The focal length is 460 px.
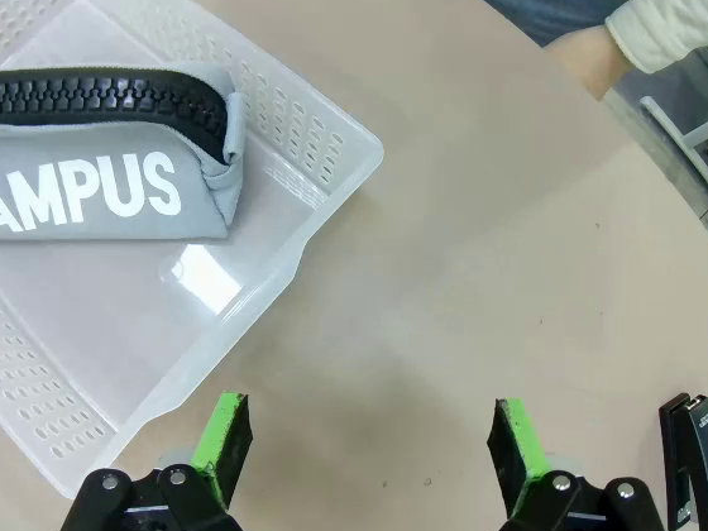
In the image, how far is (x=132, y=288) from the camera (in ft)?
0.82

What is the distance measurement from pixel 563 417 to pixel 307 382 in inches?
5.84

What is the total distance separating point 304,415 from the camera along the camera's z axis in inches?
9.43

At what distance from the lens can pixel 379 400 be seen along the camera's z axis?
9.49 inches

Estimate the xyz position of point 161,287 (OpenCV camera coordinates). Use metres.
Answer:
(-0.111, 0.013, 0.251)

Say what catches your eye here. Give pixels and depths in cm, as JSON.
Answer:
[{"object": "black stapler", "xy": [697, 459], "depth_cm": 21.4}]

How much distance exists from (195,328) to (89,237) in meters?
0.09

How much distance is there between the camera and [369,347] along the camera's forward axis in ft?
0.81

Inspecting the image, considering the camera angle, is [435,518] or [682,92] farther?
[682,92]

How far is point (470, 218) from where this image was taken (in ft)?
0.85

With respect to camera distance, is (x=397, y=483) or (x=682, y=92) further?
(x=682, y=92)

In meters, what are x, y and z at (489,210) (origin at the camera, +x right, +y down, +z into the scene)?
(0.080, -0.032, 0.261)

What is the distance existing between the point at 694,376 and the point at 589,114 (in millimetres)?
191

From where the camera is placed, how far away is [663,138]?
1242 millimetres

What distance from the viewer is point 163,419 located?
23.8 centimetres

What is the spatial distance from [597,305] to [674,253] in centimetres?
7.6

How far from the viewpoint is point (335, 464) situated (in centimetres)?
23.5
